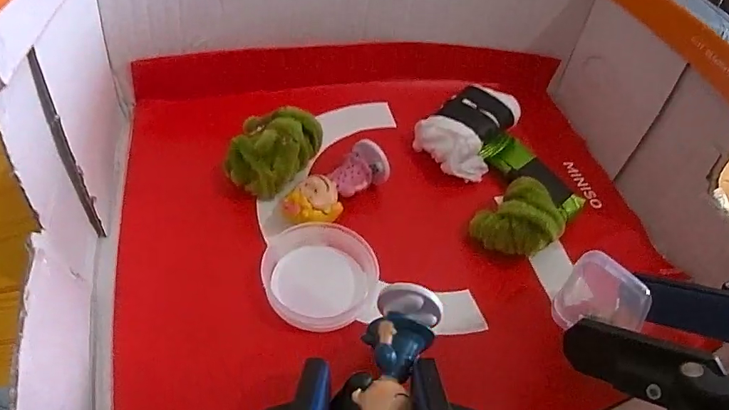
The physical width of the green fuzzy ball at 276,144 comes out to 4.1 cm.
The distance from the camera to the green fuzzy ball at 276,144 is 16.1 cm.
